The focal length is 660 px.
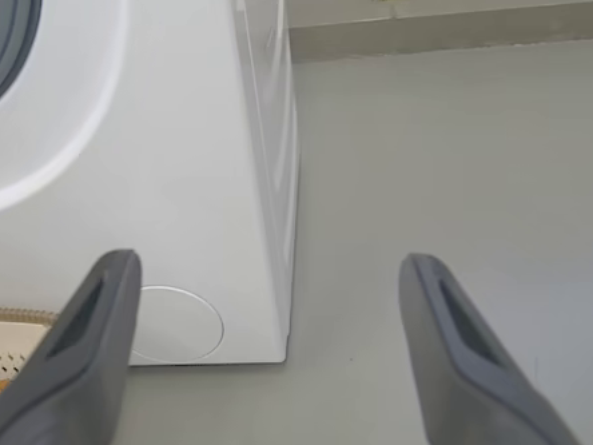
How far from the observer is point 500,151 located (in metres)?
0.90

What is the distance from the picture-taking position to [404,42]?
45.37 inches

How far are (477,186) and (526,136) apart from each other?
14.1 centimetres

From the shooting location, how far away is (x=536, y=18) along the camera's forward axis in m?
1.14

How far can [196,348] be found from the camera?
604 millimetres

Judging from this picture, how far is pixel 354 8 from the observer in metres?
1.15

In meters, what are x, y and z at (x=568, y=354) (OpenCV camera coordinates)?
(0.243, 0.118, 0.626)

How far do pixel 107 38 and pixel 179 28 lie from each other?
5.8 cm

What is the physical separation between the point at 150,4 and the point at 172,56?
3.7 centimetres

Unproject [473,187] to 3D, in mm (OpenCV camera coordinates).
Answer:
(219, -45, 842)

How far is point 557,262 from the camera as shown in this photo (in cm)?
72.1

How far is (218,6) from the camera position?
401mm

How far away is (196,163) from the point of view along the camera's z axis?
47.7 centimetres

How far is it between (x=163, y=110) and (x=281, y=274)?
0.21 m

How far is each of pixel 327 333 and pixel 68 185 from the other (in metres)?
0.30

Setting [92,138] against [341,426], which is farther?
[341,426]

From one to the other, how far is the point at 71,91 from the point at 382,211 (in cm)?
45.1

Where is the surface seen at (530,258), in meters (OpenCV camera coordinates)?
(0.247, 0.037, 0.728)

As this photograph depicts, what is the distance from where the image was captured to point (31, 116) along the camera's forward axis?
47.7 cm
